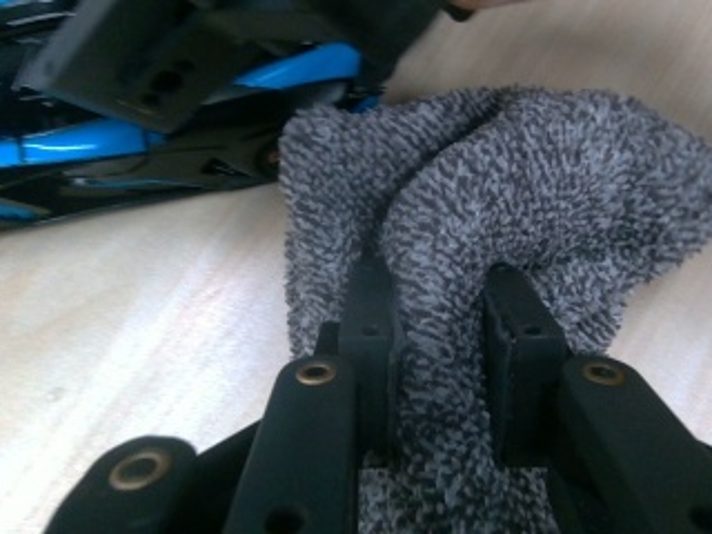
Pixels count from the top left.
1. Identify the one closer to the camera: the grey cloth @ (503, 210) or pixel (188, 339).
the grey cloth @ (503, 210)
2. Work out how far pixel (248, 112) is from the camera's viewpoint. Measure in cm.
10.9 cm
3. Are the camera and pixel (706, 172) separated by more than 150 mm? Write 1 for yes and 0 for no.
0
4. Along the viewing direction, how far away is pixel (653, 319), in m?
0.128 m
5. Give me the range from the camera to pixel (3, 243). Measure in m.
0.124 m
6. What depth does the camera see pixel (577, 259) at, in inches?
3.7 in
